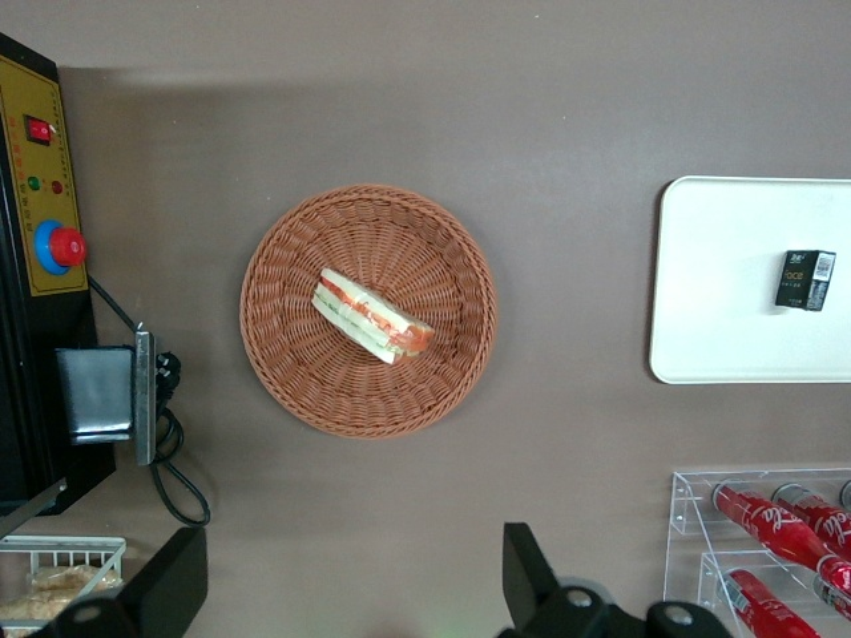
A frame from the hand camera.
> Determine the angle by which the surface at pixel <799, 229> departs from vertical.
90°
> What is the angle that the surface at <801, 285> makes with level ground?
86°
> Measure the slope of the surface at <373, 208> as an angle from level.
59°
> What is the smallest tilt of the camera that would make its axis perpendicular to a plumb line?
81°
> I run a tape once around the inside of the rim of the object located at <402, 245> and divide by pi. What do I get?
273 millimeters
